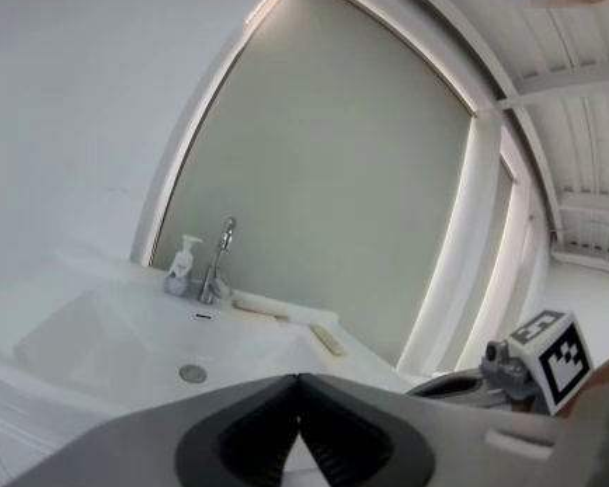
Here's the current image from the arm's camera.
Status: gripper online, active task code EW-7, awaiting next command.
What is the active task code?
The active task code is EW-7.
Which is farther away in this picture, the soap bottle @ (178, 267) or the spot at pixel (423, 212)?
The spot at pixel (423, 212).
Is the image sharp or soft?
Rather soft and slightly blurry
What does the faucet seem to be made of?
Shiny metal
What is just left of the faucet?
A pump dispenser bottle
